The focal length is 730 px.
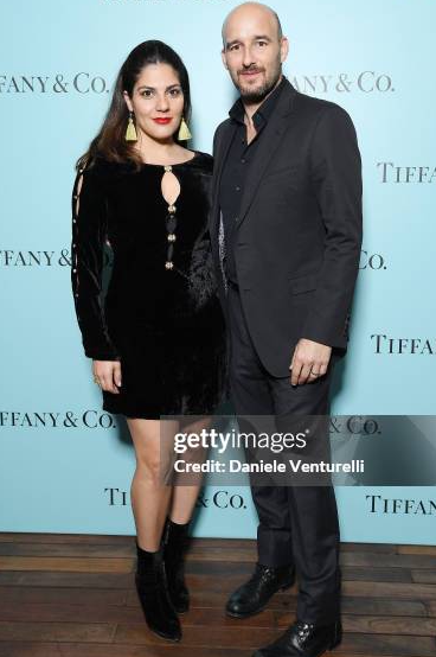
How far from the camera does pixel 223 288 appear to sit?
2084 mm

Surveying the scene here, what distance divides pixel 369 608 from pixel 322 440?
65 cm

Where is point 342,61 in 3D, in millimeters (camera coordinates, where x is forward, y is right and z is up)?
(2391, 407, 869)

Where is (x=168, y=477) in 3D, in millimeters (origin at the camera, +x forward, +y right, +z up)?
(2145, -144, -435)

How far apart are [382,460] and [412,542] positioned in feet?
1.07

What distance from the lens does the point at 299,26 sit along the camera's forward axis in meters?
2.38

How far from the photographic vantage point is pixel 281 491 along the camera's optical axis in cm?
226

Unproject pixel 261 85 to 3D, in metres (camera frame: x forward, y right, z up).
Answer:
(1.91, 0.11, 0.63)

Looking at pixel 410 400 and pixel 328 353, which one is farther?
pixel 410 400

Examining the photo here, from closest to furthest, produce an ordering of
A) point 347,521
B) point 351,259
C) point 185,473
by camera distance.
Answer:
point 351,259
point 185,473
point 347,521

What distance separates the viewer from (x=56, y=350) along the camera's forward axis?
265 cm

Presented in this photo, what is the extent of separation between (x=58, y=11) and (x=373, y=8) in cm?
103

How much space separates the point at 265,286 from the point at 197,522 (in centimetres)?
120

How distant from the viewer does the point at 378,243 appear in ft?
8.16

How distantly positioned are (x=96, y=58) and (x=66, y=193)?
46cm

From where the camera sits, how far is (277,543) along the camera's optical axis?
229 centimetres

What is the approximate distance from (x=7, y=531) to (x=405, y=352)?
1.64m

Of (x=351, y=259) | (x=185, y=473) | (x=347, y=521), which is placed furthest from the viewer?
(x=347, y=521)

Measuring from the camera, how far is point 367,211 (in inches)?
97.2

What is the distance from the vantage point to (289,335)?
6.30 feet

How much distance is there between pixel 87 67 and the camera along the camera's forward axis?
2.45m

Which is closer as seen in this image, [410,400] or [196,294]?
[196,294]
